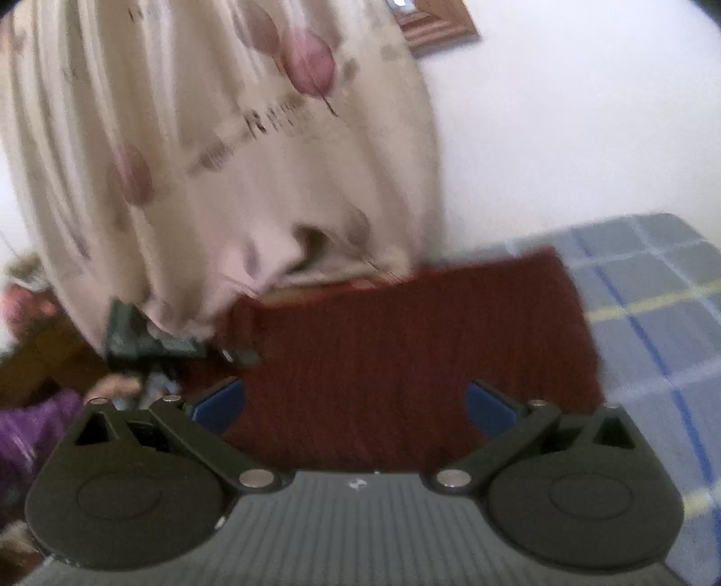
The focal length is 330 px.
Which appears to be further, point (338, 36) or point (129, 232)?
point (129, 232)

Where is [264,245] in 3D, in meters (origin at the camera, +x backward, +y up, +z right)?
(-0.607, 0.101, -0.166)

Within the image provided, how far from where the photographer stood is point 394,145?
42.5 cm

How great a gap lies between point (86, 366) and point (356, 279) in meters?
1.113

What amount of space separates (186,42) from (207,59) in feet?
0.270

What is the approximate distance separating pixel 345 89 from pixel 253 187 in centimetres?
24.1

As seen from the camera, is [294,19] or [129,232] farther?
[129,232]

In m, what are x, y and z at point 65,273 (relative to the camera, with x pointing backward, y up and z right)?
(-0.887, 0.093, -1.053)

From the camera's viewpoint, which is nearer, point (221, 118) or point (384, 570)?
point (384, 570)

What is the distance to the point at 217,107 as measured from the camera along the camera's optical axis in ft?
1.644

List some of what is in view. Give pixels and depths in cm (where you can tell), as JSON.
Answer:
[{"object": "blue-checked bedspread", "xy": [654, 316]}, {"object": "curtain", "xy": [203, 158], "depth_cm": 57.2}]

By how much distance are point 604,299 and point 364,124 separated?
386 millimetres

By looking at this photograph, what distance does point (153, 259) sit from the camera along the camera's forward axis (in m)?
0.574

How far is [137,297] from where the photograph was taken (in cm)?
73.5

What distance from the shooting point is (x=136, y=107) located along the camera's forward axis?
47.5 cm

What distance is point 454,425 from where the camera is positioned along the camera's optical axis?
0.724ft

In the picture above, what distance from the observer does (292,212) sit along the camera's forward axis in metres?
0.495

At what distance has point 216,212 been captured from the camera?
24.55 inches
